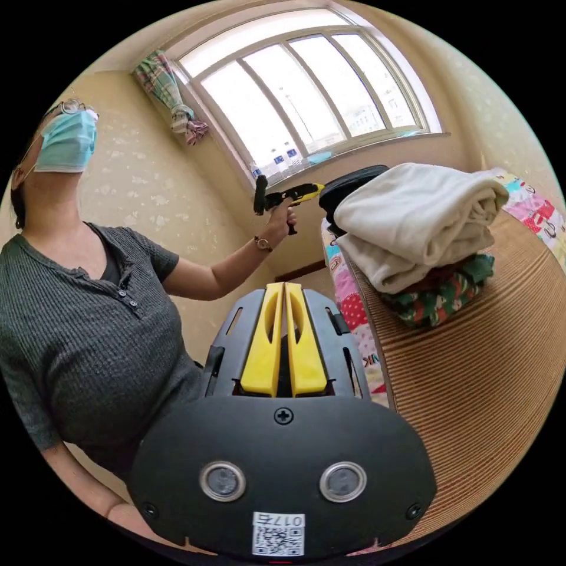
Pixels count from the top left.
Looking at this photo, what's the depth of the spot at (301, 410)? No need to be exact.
5 cm
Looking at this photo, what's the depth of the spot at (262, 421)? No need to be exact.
4 cm
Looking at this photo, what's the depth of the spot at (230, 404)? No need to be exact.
5 cm
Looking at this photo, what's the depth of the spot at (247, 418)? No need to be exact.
4 cm
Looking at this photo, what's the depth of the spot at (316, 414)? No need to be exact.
4 cm
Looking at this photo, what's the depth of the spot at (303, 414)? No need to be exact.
4 cm
